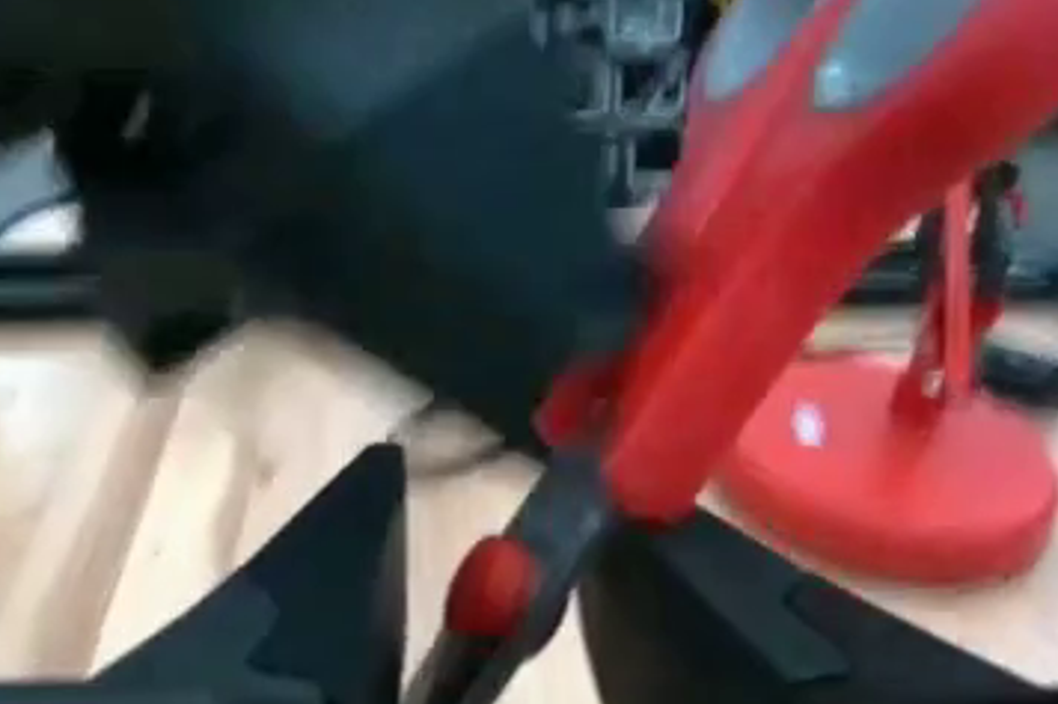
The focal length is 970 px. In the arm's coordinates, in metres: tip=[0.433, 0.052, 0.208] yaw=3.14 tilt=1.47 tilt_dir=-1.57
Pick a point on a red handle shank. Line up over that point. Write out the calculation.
Red handle shank: pixel (628, 387)
Where the gripper would land: (483, 481)
Offset right in the image ~ 0.012 m
Offset up in the image ~ -0.013 m (as if seen from straight overhead; perspective puts the point's pixel above the landing spot)
Image right, in the arm's axes = (cos(yaw), sin(yaw)) = (cos(3.14), sin(3.14)) = (-1.000, 0.002)
Image up, in the arm's axes = (-sin(yaw), cos(yaw)) = (-0.002, -1.000)
Move = offset right * image right + offset up * image up = 0.012 * (-1.000, 0.002) + (-0.013) * (-0.002, -1.000) = (-0.012, 0.013) m
Goal = tip + move = (0.433, 0.052) + (-0.012, 0.013) = (0.421, 0.065) m
Length of the move = sqrt((-0.012)**2 + 0.013**2) = 0.018 m
Lined up before moving (within 0.02 m)? 0.018 < 0.02, so yes
